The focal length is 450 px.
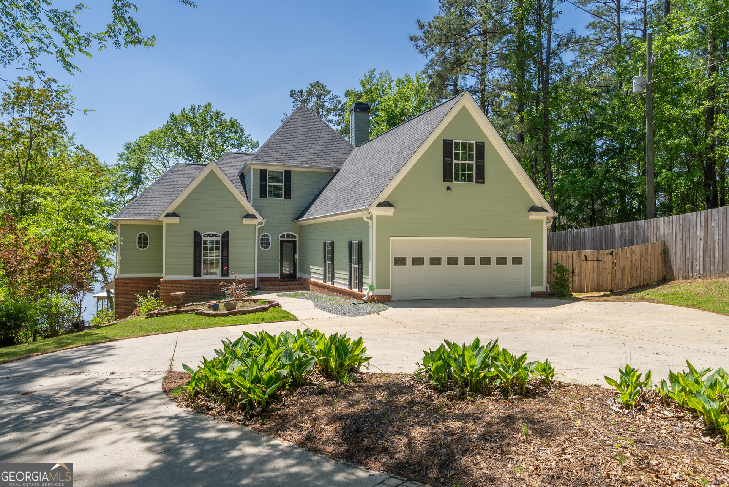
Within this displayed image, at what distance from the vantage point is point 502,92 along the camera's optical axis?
31.1m

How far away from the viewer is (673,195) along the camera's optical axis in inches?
1056

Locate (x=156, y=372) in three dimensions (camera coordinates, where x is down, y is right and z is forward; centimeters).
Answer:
(196, -315, 689)

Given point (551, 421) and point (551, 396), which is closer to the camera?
point (551, 421)

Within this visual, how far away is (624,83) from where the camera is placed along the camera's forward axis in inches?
1056

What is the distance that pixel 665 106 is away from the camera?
959 inches

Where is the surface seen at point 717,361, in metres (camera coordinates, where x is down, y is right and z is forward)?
(1.86, 5.60, 7.20)

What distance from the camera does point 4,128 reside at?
2441 centimetres

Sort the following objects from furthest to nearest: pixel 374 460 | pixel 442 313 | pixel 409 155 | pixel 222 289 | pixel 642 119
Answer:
1. pixel 642 119
2. pixel 222 289
3. pixel 409 155
4. pixel 442 313
5. pixel 374 460

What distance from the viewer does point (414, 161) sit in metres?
15.3

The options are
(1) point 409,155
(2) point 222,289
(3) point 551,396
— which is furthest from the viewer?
(2) point 222,289

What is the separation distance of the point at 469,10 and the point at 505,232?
67.9 feet

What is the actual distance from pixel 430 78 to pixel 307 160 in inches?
525

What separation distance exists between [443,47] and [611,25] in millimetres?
12052

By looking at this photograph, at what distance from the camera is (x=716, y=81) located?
74.0ft

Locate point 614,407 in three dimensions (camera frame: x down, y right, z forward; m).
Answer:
(1.63, 2.48, 4.51)

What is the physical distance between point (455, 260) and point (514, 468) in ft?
42.5

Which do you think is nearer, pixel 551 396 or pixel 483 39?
pixel 551 396

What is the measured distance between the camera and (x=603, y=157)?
27984mm

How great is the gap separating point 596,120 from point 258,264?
70.9 ft

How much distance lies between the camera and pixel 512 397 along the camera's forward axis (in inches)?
190

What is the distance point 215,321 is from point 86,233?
9836mm
